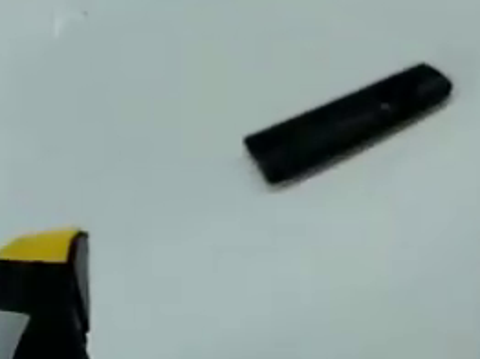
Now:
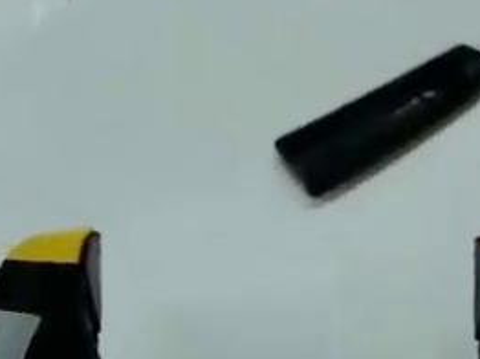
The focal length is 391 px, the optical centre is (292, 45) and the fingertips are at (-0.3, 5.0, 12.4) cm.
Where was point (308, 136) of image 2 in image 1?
[274, 136]
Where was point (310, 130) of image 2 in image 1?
[276, 131]
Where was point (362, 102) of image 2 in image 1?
[327, 108]
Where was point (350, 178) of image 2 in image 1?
[302, 175]
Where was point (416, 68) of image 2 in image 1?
[382, 80]
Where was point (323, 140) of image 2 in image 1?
[285, 140]
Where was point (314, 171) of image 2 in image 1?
[274, 166]
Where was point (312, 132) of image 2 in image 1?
[277, 133]
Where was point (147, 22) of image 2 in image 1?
[153, 38]
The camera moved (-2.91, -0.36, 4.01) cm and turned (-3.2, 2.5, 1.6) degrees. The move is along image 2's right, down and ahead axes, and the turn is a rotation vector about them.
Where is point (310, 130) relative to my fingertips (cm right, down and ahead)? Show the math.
In image 1: (276, 131)
Lens distortion: small
Without the rotation = (276, 131) rotated by (3.2, -2.5, -1.6) degrees = (261, 109)
Shift in x = 261 - 310 = -49 px
Pixels from centre = 261 - 292 = -31 px
Depth = (focal length * move right - pixels from centre * move ahead) / shift = (391 * (-2.91) - (-31) * 4.01) / (-49) = (-1137.81 - (-124.31)) / (-49) = -1013.5 / (-49) = 20.7 cm
Right of the camera = (x - centre x) * depth / focal length = (310 - 292) * 20.7 / 391 = 1.0 cm
Down from the camera = (y - centre y) * depth / focal length = (130 - 45) * 20.7 / 391 = 4.5 cm
Offset = (right, down, depth) - fingertips = (1.0, 4.5, 20.7) - (-0.3, 5.0, 12.4) = (1.3, -0.5, 8.3) cm
Between the fingers? no
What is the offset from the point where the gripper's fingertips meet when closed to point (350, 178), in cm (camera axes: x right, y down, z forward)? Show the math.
In image 1: (302, 175)
Lens distortion: small
Without the rotation = (302, 175) rotated by (3.2, -2.5, -1.6) degrees = (288, 151)
Shift in x = 288 - 350 = -62 px
Pixels from centre = 288 - 292 = -4 px
Depth = (focal length * move right - pixels from centre * move ahead) / shift = (391 * (-2.91) - (-4) * 4.01) / (-62) = (-1137.81 - (-16.04)) / (-62) = -1121.77 / (-62) = 18.1 cm
Right of the camera ≈ 2.8 cm
Down from the camera ≈ 6.5 cm
Offset = (right, down, depth) - fingertips = (2.8, 6.5, 18.1) - (-0.3, 5.0, 12.4) = (3.1, 1.5, 5.7) cm
Between the fingers? no
